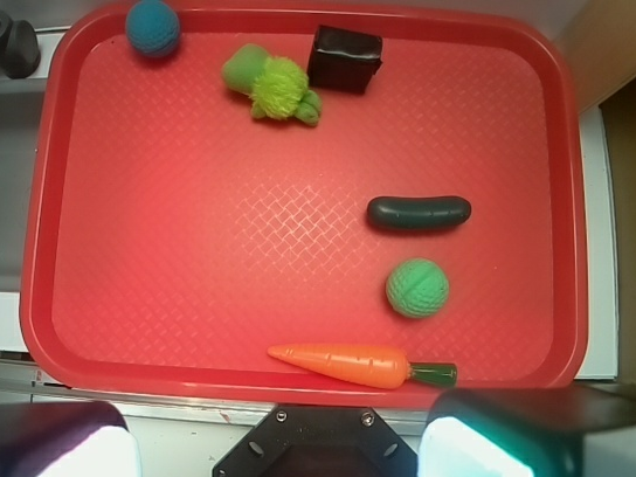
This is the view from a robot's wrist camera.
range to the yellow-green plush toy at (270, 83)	10.8 inches.
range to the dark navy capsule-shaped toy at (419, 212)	10.7 inches.
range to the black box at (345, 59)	10.5 inches.
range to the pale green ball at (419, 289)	9.9 inches.
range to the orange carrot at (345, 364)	10.5 inches.
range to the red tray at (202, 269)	11.6 inches.
